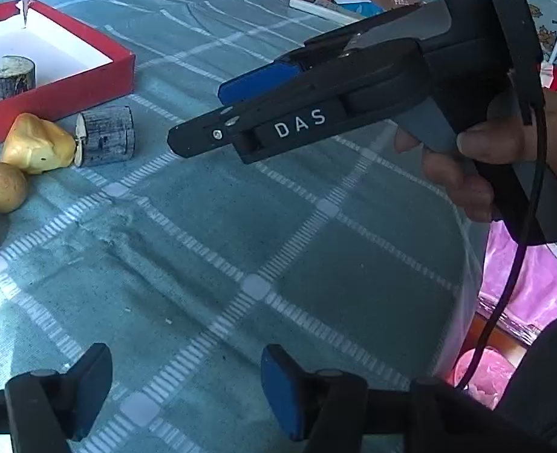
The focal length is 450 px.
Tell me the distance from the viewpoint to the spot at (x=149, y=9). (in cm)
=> 50.2 cm
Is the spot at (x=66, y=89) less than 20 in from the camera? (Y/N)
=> Y
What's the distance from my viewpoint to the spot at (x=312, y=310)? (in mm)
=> 228 mm
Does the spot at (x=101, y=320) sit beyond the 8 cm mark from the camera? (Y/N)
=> Y
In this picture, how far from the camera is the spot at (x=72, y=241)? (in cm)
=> 21.4 cm
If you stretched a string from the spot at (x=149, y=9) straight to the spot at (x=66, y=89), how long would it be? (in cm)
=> 29.1 cm
